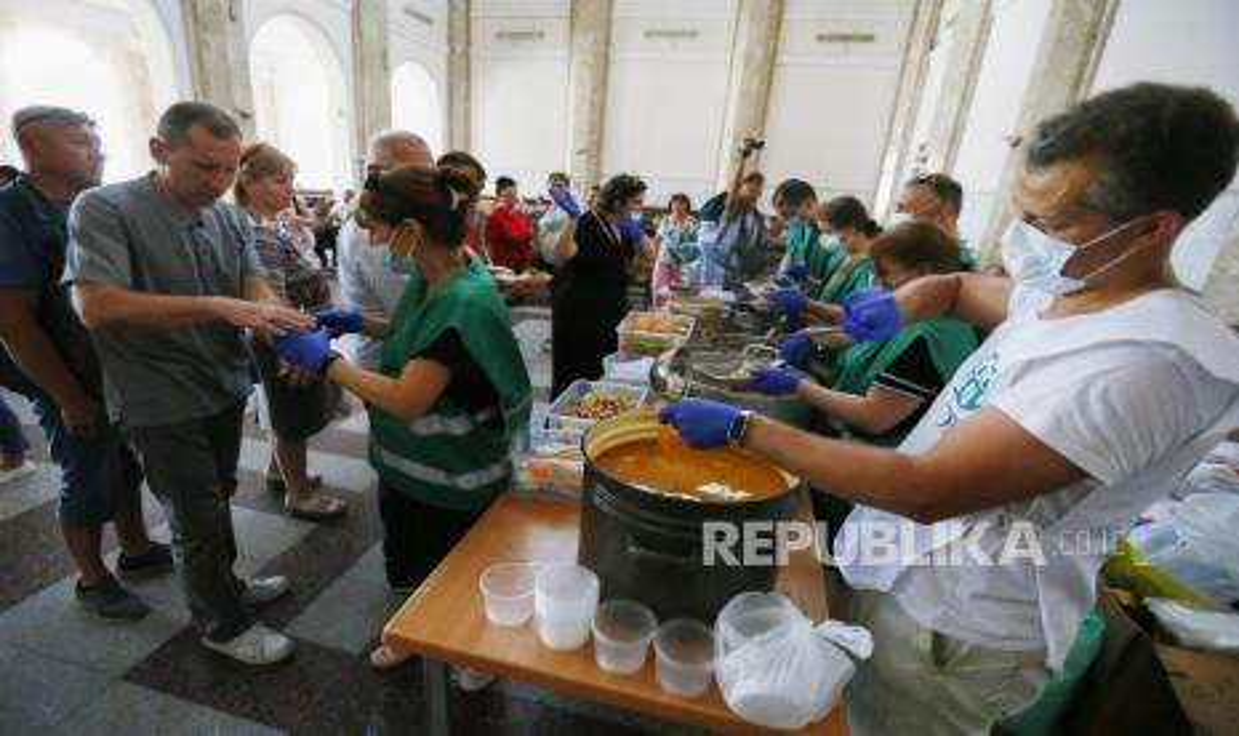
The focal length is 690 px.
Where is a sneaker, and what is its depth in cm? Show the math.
Location: (254, 646)
Edges: (201, 641), (294, 646)
Apparent span = √((294 − 201)² + (646 − 641)²) = 93 px
Actual span ≈ 26.6 cm
Depth = focal length × actual span / apparent span = 690 × 26.6 / 93 = 197.4 cm
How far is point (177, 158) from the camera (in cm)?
161.2
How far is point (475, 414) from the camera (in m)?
1.54
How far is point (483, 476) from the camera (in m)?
1.60
